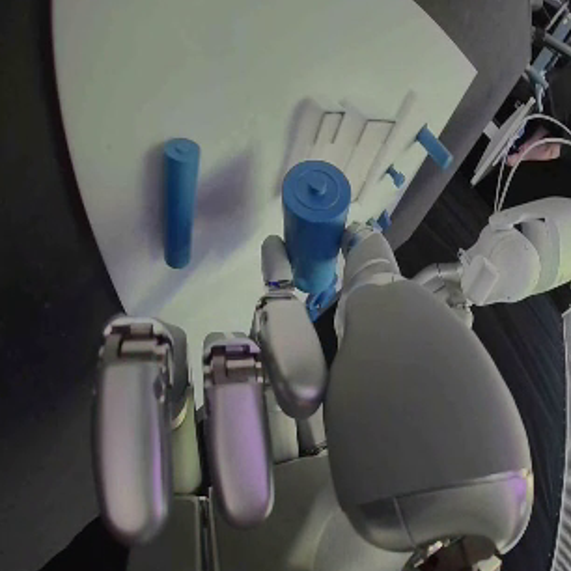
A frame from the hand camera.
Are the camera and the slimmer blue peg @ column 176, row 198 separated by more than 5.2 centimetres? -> yes
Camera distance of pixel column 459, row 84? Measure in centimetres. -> 20.8
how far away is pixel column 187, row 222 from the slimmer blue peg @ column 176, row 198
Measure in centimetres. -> 1.3
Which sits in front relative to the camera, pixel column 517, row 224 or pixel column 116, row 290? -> pixel column 116, row 290
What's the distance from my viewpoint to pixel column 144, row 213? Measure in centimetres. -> 10.8
